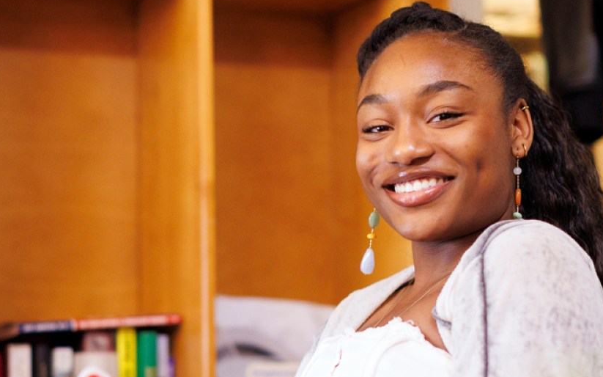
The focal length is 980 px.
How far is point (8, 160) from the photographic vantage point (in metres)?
2.03

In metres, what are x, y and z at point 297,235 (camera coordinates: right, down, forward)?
(-0.01, 0.11, 2.27)

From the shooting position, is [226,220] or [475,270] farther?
[226,220]

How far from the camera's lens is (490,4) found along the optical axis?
2.97 m

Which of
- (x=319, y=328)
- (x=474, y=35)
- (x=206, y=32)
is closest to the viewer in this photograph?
(x=474, y=35)

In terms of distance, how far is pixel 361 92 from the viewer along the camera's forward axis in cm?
110

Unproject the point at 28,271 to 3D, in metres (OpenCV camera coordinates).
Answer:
(-0.57, 0.17, 2.04)

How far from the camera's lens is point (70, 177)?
2.09 metres

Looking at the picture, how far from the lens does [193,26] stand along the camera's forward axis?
1.91 meters

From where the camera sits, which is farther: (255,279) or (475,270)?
(255,279)

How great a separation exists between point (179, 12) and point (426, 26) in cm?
103

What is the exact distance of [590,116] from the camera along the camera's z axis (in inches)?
77.8

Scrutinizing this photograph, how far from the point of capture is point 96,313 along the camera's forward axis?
2102mm

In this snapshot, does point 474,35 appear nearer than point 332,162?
Yes

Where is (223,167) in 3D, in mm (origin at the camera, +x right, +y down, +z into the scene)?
(-177, -47, 2209)

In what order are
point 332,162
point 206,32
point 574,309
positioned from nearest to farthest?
point 574,309 < point 206,32 < point 332,162

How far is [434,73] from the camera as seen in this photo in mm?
987

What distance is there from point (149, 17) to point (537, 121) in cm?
124

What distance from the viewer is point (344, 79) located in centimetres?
228

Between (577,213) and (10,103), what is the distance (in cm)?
136

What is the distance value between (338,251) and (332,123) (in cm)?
30

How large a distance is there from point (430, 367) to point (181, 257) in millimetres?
1109

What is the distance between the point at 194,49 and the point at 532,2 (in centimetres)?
144
